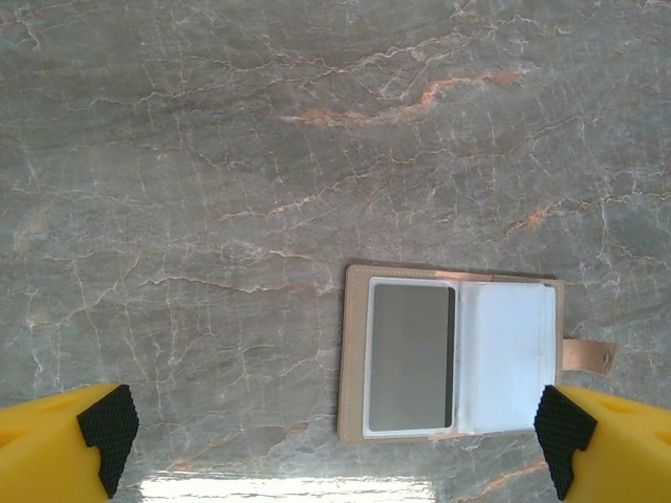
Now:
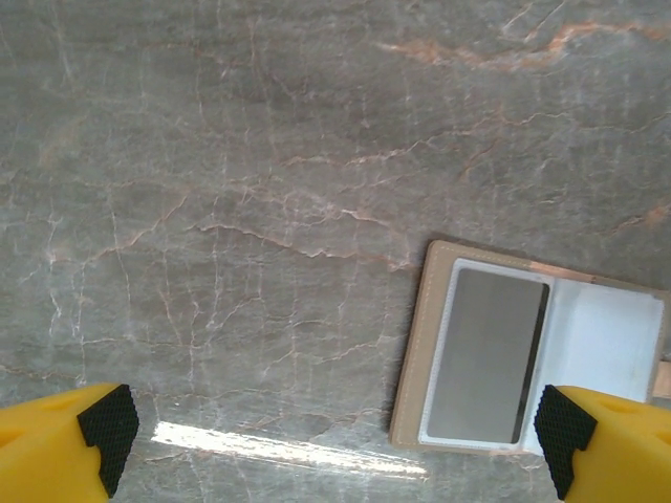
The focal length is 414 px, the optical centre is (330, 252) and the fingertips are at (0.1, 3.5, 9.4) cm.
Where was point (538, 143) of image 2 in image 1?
[426, 174]
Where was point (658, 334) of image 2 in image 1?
[556, 316]
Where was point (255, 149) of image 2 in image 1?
[191, 212]
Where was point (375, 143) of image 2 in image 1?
[290, 193]
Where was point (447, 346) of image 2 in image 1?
[374, 352]
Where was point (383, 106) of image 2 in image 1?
[292, 164]
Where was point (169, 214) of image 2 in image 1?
[126, 274]
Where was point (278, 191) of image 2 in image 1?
[215, 243]
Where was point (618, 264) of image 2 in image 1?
[512, 263]
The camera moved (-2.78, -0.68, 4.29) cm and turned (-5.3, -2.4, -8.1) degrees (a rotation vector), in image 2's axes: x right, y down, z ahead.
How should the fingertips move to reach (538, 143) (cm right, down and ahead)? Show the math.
Same point in image 1: (426, 174)
Lens distortion: small
Without the rotation = (426, 174) rotated by (5.3, 2.4, 8.1) degrees = (460, 149)
Shift in x = 460 - 538 = -78 px
Pixels from centre = 460 - 330 = 130 px
Depth = (focal length * move right - pixels from centre * move ahead) / shift = (414 * (-2.78) - 130 * 4.29) / (-78) = (-1150.92 - 557.7) / (-78) = -1708.62 / (-78) = 21.9 cm
Right of the camera ≈ 11.1 cm
Down from the camera ≈ -5.9 cm
Offset = (right, down, depth) - fingertips = (11.1, -5.9, 21.9) - (0.1, 3.5, 9.4) = (11.0, -9.4, 12.5) cm
Between the fingers? no
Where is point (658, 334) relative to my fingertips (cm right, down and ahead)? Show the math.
Same point in image 1: (556, 316)
Lens distortion: small
Without the rotation = (556, 316) rotated by (5.3, 2.4, 8.1) degrees = (567, 311)
Shift in x = 567 - 658 = -91 px
Pixels from centre = 567 - 330 = 237 px
Depth = (focal length * move right - pixels from centre * move ahead) / shift = (414 * (-2.78) - 237 * 4.29) / (-91) = (-1150.92 - 1016.73) / (-91) = -2167.65 / (-91) = 23.8 cm
Right of the camera ≈ 19.1 cm
Down from the camera ≈ 4.8 cm
Offset = (right, down, depth) - fingertips = (19.1, 4.8, 23.8) - (0.1, 3.5, 9.4) = (19.0, 1.3, 14.4) cm
Between the fingers? no
